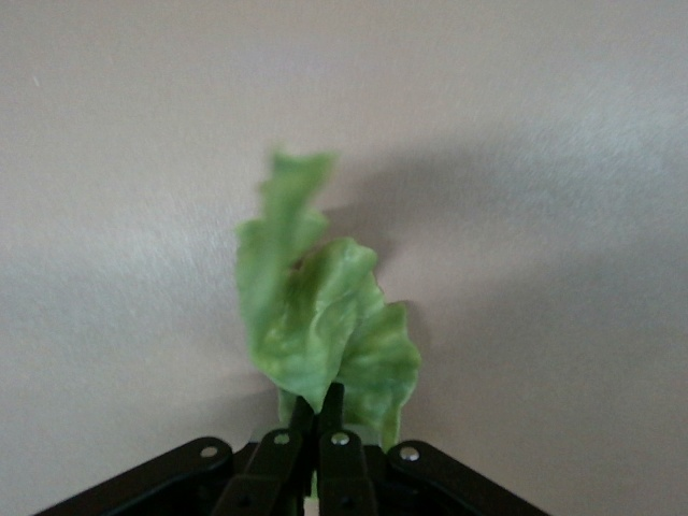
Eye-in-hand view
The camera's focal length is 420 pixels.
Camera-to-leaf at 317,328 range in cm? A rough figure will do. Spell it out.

fourteen centimetres

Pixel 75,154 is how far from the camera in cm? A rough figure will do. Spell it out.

fifteen centimetres

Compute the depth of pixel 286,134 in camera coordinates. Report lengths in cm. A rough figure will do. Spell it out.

fifteen centimetres

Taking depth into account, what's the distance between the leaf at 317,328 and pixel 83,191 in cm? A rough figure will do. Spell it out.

ten centimetres

